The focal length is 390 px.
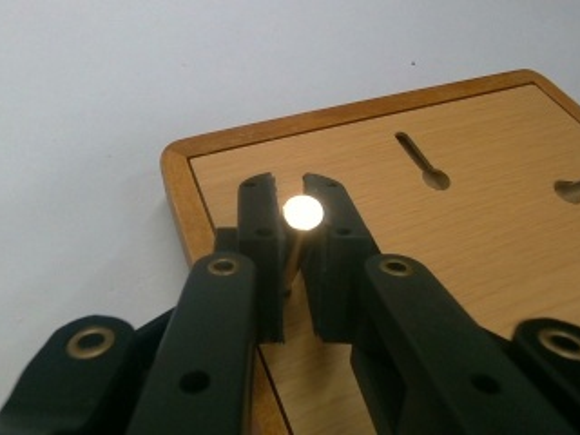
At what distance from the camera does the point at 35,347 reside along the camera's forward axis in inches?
4.38

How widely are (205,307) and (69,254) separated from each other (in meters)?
0.09

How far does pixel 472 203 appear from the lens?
0.14 metres

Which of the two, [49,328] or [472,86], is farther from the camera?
[472,86]

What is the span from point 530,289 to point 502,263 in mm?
10

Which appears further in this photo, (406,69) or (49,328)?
(406,69)

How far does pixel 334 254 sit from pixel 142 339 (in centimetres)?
4.1

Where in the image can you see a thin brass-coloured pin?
[299,218]

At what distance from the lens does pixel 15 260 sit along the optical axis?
4.85 inches

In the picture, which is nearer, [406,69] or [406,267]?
[406,267]

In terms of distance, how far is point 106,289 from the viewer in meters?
0.12

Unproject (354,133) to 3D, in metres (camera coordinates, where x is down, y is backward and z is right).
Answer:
(-0.030, -0.140, 0.022)

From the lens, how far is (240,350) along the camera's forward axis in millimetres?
56

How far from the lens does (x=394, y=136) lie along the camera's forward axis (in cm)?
14.8

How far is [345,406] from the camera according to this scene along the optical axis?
0.09m

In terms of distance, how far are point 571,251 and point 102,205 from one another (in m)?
0.16

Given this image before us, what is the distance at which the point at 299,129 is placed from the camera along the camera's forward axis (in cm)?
13.6

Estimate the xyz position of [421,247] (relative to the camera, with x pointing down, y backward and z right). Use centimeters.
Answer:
(0.9, -12.4, 4.0)
